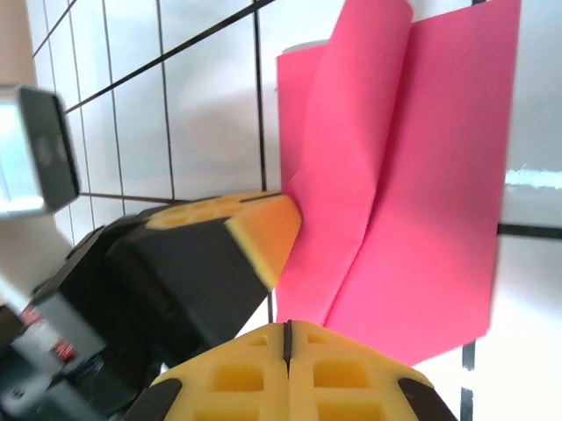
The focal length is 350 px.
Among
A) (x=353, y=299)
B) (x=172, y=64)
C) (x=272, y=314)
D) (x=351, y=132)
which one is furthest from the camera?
(x=172, y=64)

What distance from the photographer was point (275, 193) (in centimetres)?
16.6

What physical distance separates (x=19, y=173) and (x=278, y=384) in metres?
0.11

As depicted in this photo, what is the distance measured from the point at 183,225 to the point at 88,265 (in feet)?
0.12

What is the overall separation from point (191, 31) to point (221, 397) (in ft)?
0.70

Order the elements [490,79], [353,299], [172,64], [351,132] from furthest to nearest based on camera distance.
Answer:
1. [172,64]
2. [353,299]
3. [351,132]
4. [490,79]

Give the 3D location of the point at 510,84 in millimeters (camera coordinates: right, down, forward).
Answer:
(66, -37, 99)

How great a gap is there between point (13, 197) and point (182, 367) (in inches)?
3.53

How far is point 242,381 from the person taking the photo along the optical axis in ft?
0.24

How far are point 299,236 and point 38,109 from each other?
0.12m

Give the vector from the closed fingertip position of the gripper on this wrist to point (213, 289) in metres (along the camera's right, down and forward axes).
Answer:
(-0.028, -0.005, 0.042)

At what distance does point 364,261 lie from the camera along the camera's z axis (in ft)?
0.46

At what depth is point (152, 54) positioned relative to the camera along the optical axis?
250 mm

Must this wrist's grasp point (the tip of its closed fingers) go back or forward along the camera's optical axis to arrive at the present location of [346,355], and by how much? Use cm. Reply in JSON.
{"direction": "back", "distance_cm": 2.2}

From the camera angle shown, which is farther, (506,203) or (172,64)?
(172,64)

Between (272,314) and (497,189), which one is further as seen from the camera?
(272,314)

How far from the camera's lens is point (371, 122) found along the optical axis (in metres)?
0.12

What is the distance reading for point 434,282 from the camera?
122mm

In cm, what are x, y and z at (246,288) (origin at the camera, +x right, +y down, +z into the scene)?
(-1.4, 3.0, 13.9)

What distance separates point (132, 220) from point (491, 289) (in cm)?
14.1

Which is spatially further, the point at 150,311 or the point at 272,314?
the point at 272,314

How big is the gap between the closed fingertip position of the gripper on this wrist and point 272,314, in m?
0.10

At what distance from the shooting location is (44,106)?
4.96 inches

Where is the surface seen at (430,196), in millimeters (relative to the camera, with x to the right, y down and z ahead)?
(52, -6, 119)

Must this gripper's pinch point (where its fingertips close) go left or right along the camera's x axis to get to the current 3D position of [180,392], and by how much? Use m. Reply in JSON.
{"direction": "left", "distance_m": 0.019}

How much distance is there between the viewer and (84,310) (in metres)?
0.11

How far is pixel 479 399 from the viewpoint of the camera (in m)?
0.12
